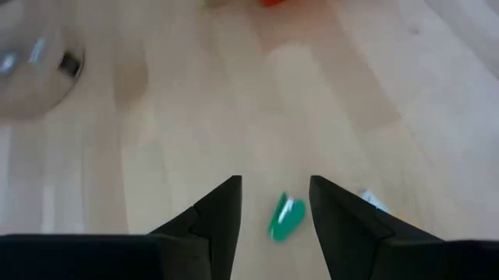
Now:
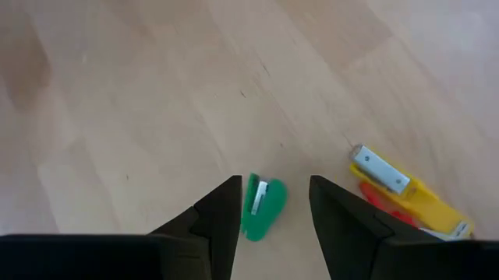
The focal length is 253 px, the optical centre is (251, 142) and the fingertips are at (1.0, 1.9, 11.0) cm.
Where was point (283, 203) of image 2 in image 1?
[302, 218]
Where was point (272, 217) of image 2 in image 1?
[293, 227]
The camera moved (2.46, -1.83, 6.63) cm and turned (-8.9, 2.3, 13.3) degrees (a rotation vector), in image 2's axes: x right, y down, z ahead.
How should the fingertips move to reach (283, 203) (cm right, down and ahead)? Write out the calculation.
Match in image 1: (302, 218)
Lens distortion: small
With the camera's turn undone = (302, 218) rotated by (8.9, -2.3, -13.3) degrees = (301, 165)
Parallax in y = 165 - 203 = -38 px
Pixels from centre = 165 - 142 = 23 px
Depth = (focal length * move down - pixels from centre * move ahead) / parallax = (253 * (-1.83) - 23 * 6.63) / (-38) = (-462.99 - 152.49) / (-38) = -615.48 / (-38) = 16.2 cm
Right of the camera = (x - centre x) * depth / focal length = (283 - 251) * 16.2 / 253 = 2.0 cm
Down from the camera = (y - centre y) * depth / focal length = (203 - 142) * 16.2 / 253 = 3.9 cm
From the fingertips = (right, down, depth) - fingertips = (2.0, 3.9, 16.2) - (1.0, 1.9, 11.0) = (1.0, 2.0, 5.2) cm
If I closed now, would that point be between the fingertips? no
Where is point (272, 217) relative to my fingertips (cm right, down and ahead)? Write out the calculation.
Match in image 1: (293, 227)
Lens distortion: small
With the camera's turn undone = (293, 227) rotated by (8.9, -2.3, -13.3) degrees = (295, 175)
Parallax in y = 175 - 217 = -42 px
Pixels from centre = 175 - 142 = 33 px
Depth = (focal length * move down - pixels from centre * move ahead) / parallax = (253 * (-1.83) - 33 * 6.63) / (-42) = (-462.99 - 218.79) / (-42) = -681.78 / (-42) = 16.2 cm
Right of the camera = (x - centre x) * depth / focal length = (272 - 251) * 16.2 / 253 = 1.3 cm
Down from the camera = (y - centre y) * depth / focal length = (217 - 142) * 16.2 / 253 = 4.8 cm
From the fingertips = (right, down, depth) - fingertips = (1.3, 4.8, 16.2) - (1.0, 1.9, 11.0) = (0.3, 2.9, 5.2) cm
If I closed now, would that point be between the fingertips? no
